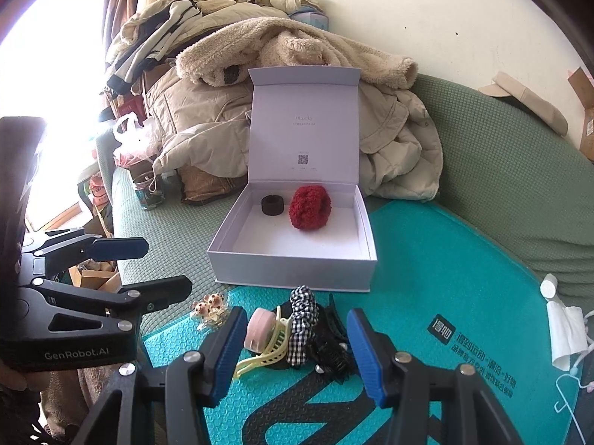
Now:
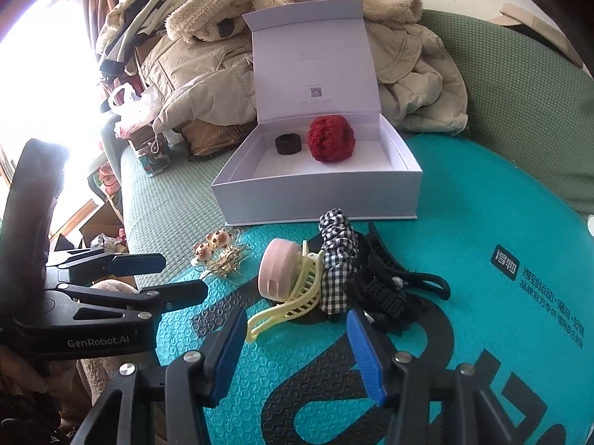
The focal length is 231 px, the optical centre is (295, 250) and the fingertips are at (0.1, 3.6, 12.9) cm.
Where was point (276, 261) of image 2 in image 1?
[258, 328]
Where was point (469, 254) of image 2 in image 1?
[409, 323]
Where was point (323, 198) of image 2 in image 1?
[296, 271]
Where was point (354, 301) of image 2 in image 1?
[310, 359]
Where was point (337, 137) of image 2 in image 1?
[314, 211]
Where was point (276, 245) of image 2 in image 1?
[259, 315]
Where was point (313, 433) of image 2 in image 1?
[278, 444]
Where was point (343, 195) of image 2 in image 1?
[312, 270]
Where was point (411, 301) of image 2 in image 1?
[351, 361]
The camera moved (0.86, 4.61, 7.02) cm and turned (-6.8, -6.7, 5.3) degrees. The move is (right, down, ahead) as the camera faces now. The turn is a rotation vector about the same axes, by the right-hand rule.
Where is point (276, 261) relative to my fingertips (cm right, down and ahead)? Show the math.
Match in image 1: (258, 328)
Lens distortion: too large to triangulate
Estimated depth: about 16.7 cm
Right of the camera = (x - centre x) * depth / focal length = (276 - 295) * 16.7 / 231 = -1.4 cm
Down from the camera = (y - centre y) * depth / focal length = (261 - 250) * 16.7 / 231 = 0.8 cm
From the fingertips = (right, down, depth) - fingertips = (-1.4, 0.8, 16.7) - (0.1, 3.6, 12.9) = (-1.5, -2.8, 3.8) cm
Between the fingers? no
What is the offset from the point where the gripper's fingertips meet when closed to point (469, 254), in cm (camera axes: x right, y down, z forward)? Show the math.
Match in image 1: (409, 323)
Lens distortion: too large to triangulate
Estimated depth: about 19.3 cm
Right of the camera: about 18.4 cm
Down from the camera: about 0.4 cm
From the fingertips = (right, down, depth) - fingertips = (18.4, 0.4, 19.3) - (0.1, 3.6, 12.9) = (18.3, -3.2, 6.4) cm
Between the fingers? no
